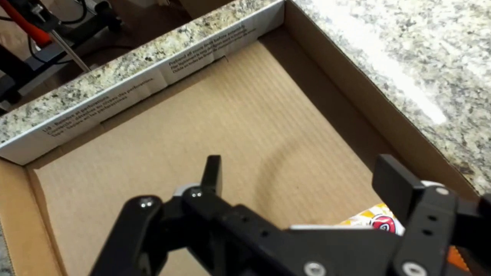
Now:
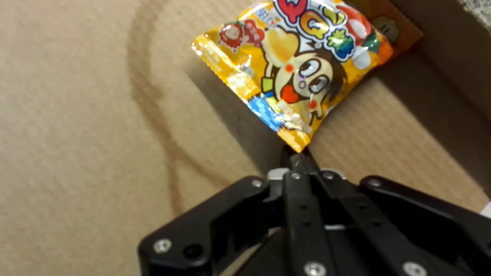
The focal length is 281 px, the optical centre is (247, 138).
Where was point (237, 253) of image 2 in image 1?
on the gripper
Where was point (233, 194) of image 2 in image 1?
on the gripper
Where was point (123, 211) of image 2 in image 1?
out of view
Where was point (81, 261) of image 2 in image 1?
out of view
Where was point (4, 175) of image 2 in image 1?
out of view
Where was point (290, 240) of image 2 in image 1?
on the gripper
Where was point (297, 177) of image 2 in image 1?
on the gripper
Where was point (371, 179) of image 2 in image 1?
on the gripper
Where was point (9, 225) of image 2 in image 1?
out of view
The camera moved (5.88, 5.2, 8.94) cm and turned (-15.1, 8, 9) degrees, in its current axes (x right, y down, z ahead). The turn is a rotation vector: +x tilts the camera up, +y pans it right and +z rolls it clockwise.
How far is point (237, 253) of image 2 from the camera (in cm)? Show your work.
In image 1: it moves with the camera, so can't triangulate
Depth by eye ≈ 11.2 cm
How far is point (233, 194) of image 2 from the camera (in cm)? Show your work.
In image 1: it moves with the camera, so can't triangulate
Depth by eye ≈ 11.3 cm
